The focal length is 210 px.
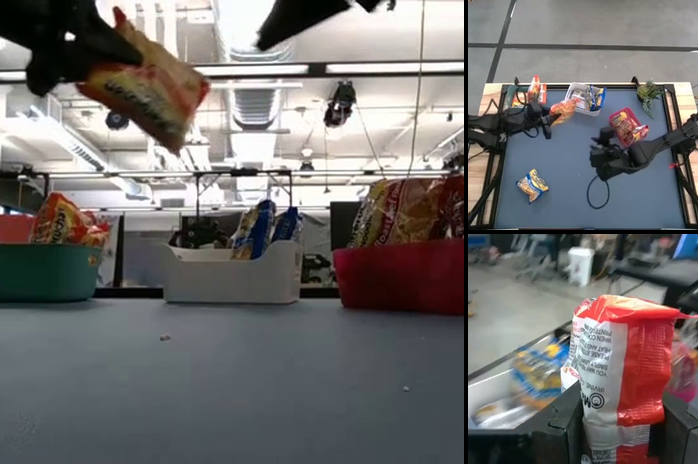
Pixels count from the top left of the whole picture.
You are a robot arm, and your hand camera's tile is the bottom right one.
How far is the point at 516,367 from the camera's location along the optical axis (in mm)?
360

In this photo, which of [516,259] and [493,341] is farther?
[516,259]

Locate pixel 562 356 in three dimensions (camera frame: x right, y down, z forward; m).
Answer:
(-0.036, 0.013, 0.376)

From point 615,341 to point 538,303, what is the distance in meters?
3.215

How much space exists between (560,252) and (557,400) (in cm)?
476.9

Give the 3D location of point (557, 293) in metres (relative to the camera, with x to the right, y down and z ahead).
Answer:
(-0.436, -0.953, 3.569)

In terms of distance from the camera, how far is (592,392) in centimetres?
7.2

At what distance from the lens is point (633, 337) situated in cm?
6.7

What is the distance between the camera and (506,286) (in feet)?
11.887

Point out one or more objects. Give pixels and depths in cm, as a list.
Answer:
- packet (626, 343): 6.7 cm

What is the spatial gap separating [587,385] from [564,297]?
3.467m

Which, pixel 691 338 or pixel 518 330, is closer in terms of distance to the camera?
pixel 691 338

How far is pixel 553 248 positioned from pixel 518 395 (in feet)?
14.542

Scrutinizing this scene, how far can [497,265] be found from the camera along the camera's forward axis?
473.4 cm

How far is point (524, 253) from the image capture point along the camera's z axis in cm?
401.4

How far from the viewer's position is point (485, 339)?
218.7cm

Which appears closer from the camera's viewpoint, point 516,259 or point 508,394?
point 508,394

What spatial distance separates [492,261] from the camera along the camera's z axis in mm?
4688
